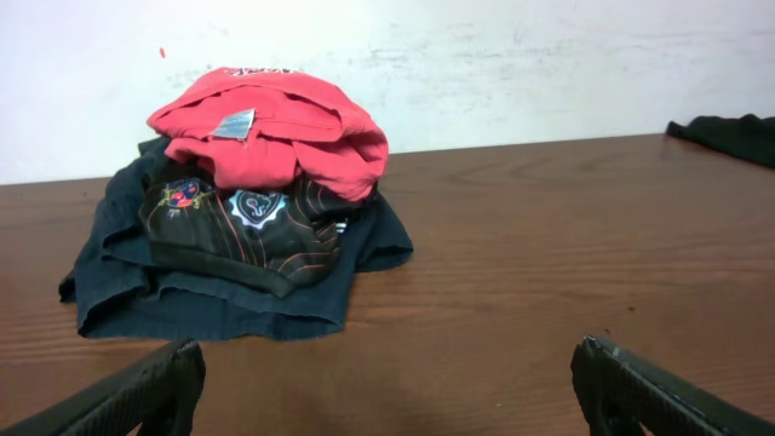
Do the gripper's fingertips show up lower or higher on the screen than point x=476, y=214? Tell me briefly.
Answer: In the picture, the gripper's fingertips appear lower than point x=476, y=214.
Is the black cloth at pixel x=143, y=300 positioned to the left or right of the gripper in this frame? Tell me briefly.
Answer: Easy: left.
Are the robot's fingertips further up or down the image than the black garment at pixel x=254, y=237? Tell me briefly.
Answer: In the image, the robot's fingertips appear further down.
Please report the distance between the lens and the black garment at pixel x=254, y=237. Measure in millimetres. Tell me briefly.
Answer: Roughly 315mm from the viewpoint.
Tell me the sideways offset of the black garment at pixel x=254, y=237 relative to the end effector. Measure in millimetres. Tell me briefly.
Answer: 108mm to the left, roughly.
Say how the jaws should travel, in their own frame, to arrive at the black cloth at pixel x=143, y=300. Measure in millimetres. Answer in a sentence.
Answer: Shift 203mm to the left, 130mm down and 187mm forward.
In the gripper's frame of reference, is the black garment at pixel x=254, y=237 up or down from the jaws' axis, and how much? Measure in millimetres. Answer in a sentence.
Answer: The gripper should go 80mm down.
